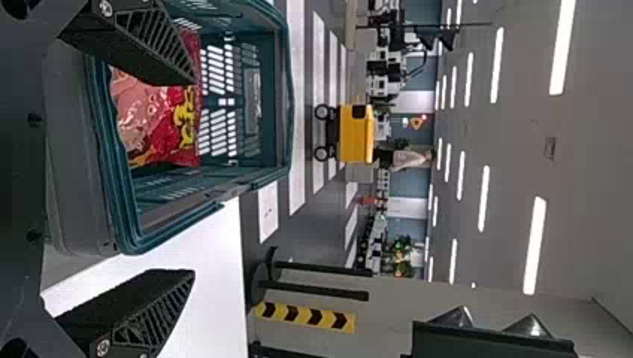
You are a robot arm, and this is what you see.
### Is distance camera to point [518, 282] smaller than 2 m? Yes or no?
No

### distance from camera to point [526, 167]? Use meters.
4.19 m

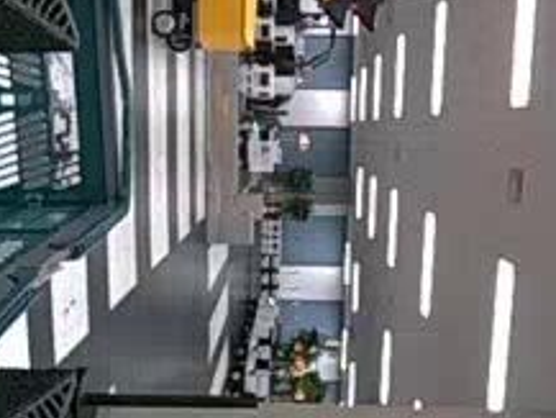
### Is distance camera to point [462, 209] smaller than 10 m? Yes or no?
Yes

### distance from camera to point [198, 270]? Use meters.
6.05 m

